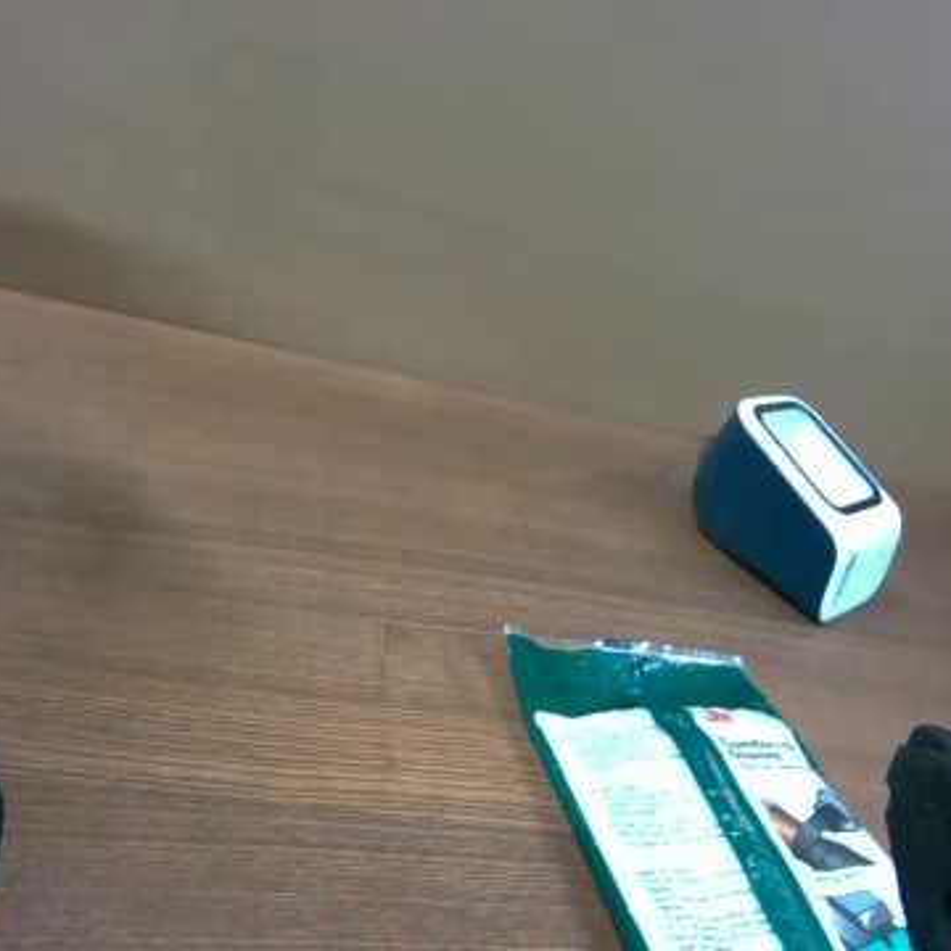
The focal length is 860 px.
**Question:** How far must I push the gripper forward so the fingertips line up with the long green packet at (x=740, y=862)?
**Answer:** 14.2cm

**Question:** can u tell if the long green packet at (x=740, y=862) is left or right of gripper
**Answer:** right

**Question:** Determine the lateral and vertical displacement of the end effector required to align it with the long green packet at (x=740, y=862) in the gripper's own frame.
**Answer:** 10.6cm right, then 18.5cm down

